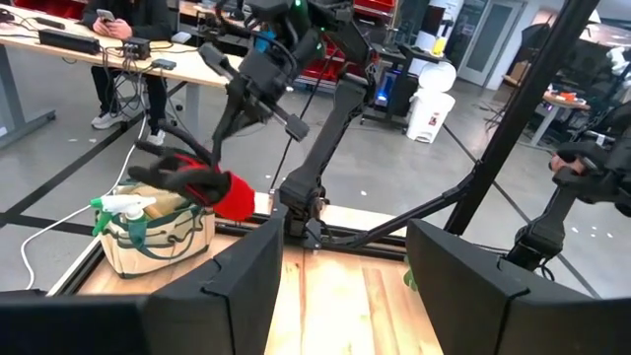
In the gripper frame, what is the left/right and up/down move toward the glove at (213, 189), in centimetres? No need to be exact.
Shift 16 centimetres left and 11 centimetres down.

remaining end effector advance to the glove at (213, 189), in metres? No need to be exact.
That'd be 0.32 metres.

